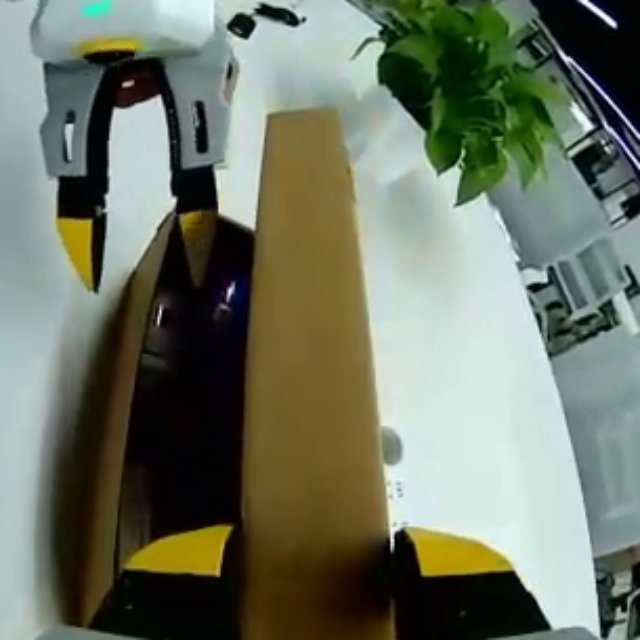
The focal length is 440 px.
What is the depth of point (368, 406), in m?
0.13
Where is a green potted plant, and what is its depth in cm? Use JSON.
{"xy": [468, 84], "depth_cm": 48.8}
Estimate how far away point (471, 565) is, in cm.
8.3
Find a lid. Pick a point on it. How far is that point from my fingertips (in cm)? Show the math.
Where the fingertips would meet: at (337, 514), depth ≈ 12.8 cm
Lid: at (311, 347), depth ≈ 14.1 cm
Ahead = object depth − fingertip depth = 14.1 − 12.8 = 1.3 cm
Right of the fingertips ≈ -0.8 cm
Down from the fingertips ≈ -5.1 cm
Total distance = √(ahead² + right² + down²) = √(1.3² + (-0.8)² + (-5.1)²) = 5.3 cm
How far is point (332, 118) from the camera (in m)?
0.21
